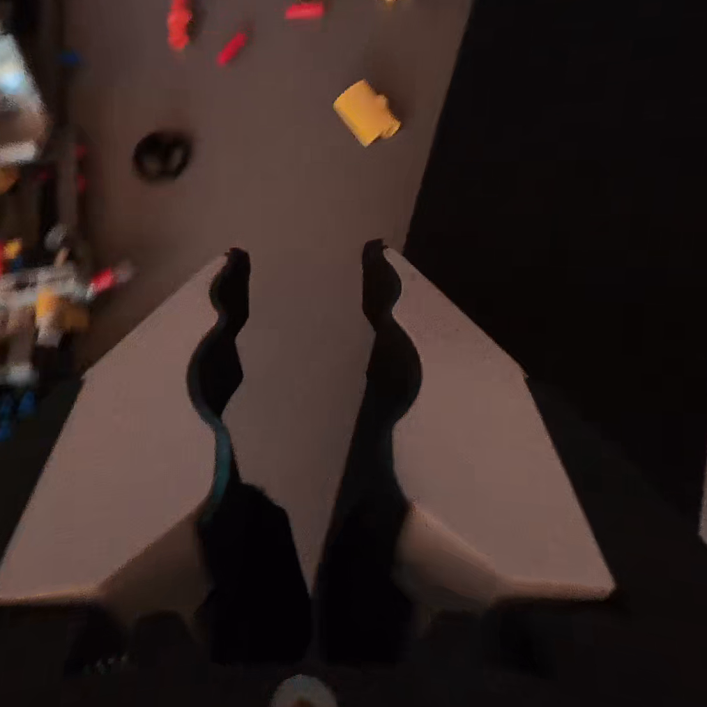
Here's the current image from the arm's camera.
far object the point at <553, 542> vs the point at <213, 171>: The point at <213, 171>
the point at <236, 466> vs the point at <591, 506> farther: The point at <236, 466>
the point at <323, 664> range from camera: 16 cm
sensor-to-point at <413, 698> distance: 5 cm
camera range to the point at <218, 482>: 8 cm
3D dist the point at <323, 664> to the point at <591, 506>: 12 cm
